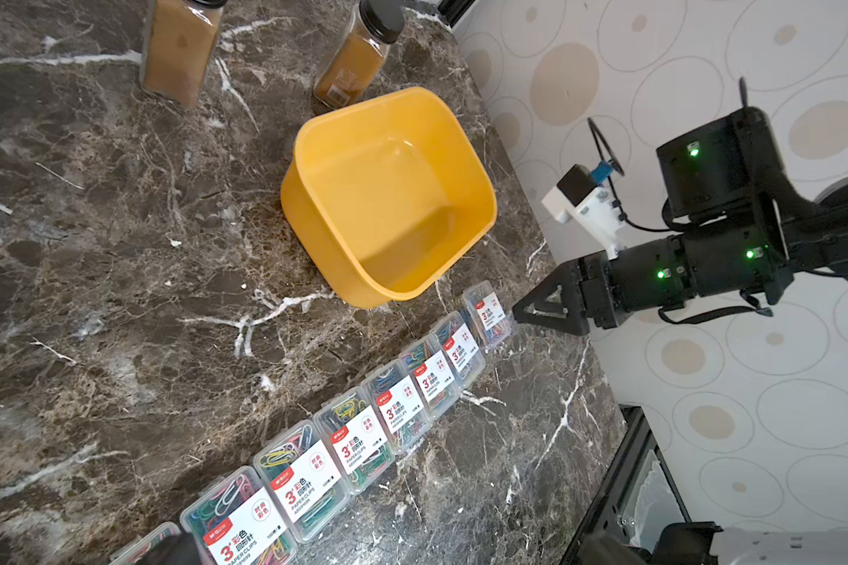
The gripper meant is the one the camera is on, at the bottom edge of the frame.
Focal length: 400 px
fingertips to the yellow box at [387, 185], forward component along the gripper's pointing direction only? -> 410 millimeters
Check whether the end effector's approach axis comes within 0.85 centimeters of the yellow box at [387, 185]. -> no
